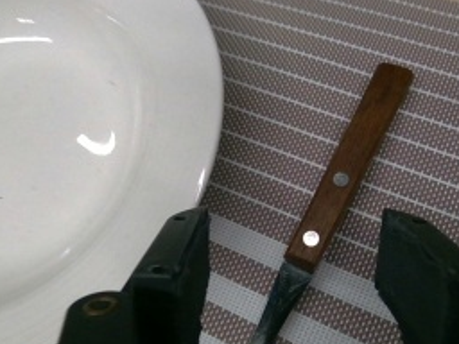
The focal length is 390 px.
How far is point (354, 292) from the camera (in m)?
0.153
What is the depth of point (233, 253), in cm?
16.3
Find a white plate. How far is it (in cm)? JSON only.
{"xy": [49, 92], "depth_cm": 19.0}
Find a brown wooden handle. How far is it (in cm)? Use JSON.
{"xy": [381, 101], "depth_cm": 16.6}
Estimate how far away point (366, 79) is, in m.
0.180
